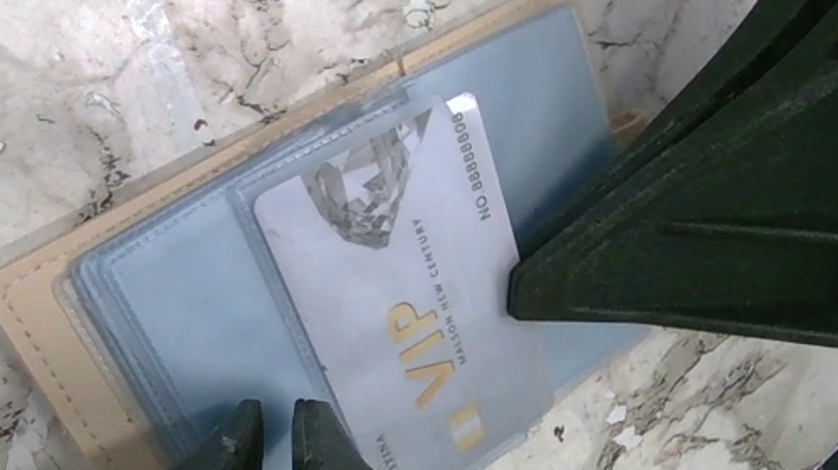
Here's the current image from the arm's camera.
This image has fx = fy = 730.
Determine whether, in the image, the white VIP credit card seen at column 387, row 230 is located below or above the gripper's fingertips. Above.
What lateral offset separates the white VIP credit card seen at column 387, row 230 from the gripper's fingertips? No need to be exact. Right: 0.02 meters.
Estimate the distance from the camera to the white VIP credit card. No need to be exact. About 0.16 meters.
